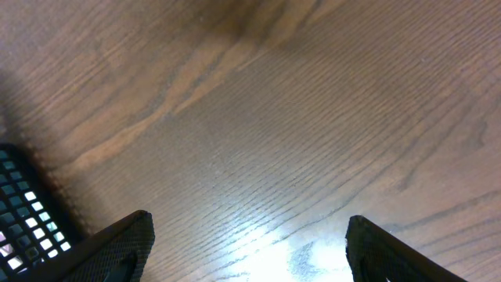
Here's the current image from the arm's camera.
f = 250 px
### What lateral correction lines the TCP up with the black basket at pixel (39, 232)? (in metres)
Seen from the wrist camera, the black basket at pixel (39, 232) is offset from the fingertips by 0.196 m left.

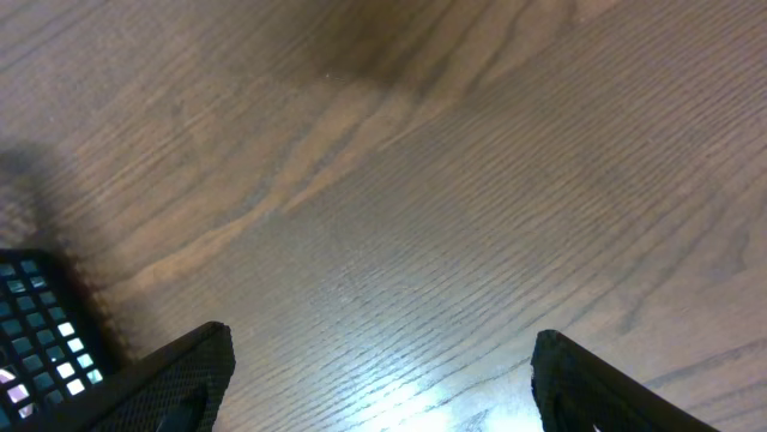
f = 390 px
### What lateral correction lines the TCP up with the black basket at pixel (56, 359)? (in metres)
Seen from the wrist camera, the black basket at pixel (56, 359) is offset from the fingertips by 0.201 m left.

